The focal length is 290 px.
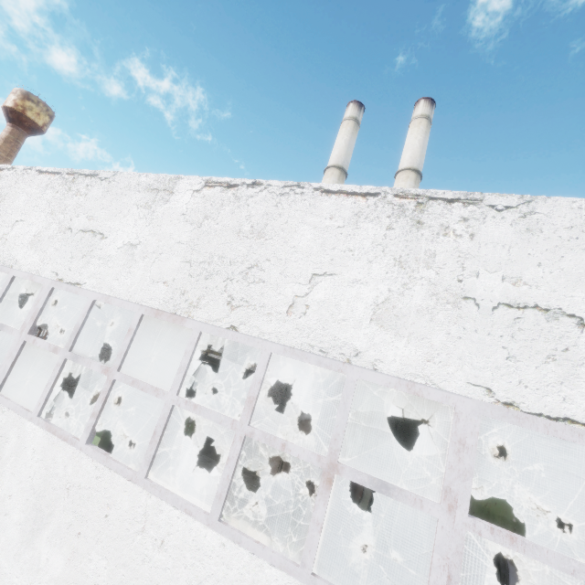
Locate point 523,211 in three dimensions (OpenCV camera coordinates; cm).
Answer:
(307, -108, 390)

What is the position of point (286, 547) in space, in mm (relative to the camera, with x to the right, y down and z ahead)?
(-157, 6762, 7742)

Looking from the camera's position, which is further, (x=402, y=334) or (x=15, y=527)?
(x=15, y=527)

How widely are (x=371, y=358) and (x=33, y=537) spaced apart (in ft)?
18.9

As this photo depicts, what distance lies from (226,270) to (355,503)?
8.34 meters

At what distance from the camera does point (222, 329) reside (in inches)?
185

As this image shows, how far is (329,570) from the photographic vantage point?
7.97 meters

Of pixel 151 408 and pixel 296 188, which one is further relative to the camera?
pixel 151 408

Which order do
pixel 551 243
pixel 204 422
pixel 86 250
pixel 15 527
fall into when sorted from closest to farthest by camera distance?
pixel 551 243 < pixel 15 527 < pixel 86 250 < pixel 204 422

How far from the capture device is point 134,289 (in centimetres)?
547

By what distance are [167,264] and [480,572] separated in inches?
449

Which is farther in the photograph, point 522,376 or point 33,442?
point 33,442

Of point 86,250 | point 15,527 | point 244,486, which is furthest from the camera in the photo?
point 244,486

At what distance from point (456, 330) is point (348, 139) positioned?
101 ft

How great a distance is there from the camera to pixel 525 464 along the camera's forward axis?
55.3ft

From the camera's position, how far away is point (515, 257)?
3.74m

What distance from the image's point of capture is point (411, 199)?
14.5 ft

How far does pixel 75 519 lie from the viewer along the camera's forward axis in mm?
4328

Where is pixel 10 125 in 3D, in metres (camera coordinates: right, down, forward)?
(-58.84, -34.81, 61.03)

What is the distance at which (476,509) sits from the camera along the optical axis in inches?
362

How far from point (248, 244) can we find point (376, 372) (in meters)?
2.91

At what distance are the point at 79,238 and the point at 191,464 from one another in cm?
987

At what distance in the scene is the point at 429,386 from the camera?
359 centimetres
